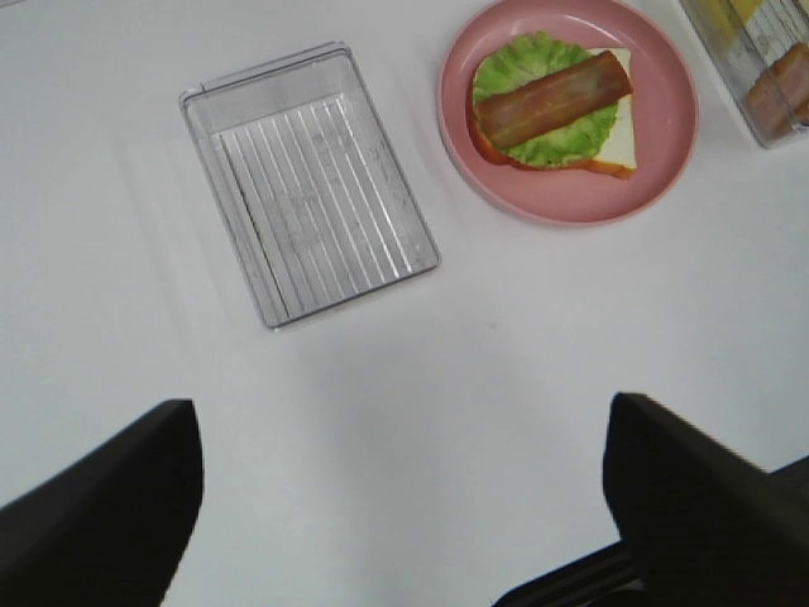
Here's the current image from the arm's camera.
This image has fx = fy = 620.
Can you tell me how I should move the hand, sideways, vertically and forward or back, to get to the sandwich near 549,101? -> 122 mm to the right, then 25 mm up, then 409 mm forward.
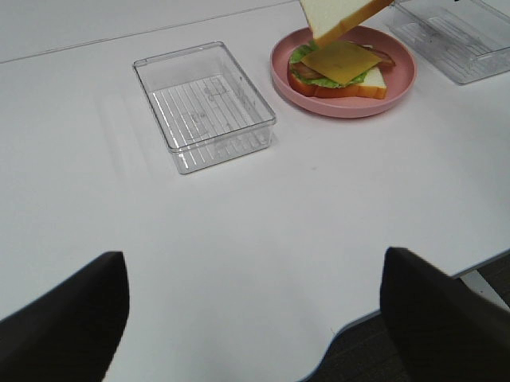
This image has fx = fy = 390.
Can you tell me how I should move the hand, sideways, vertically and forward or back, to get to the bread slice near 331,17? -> 103 mm to the right, then 79 mm up, then 421 mm forward.
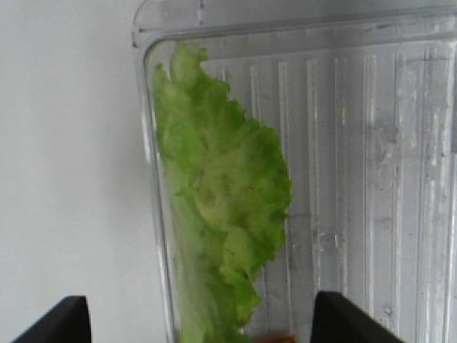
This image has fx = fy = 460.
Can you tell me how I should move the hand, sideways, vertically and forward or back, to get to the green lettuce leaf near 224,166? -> 11 mm to the right, then 23 mm up, then 71 mm forward.
